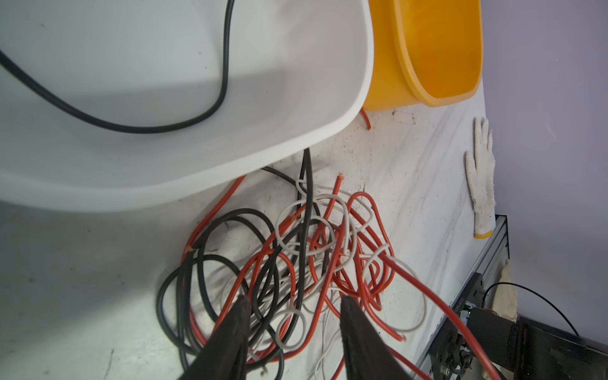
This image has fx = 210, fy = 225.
Operator: Am I to the right of the yellow bin at x=427, y=33, meaning I should slide left?
Robot: no
Operator: Am I to the right of the white bin at x=127, y=58, meaning I should slide left?
Robot: yes
Operator: How far away along the pointing direction is the yellow bin at x=427, y=33 from the gripper fingertips?
Robot: about 9.0 inches
Operator: Tell me how far into the scene the white bin at x=127, y=58 sits, measured from the camera.
Robot: about 4.2 inches
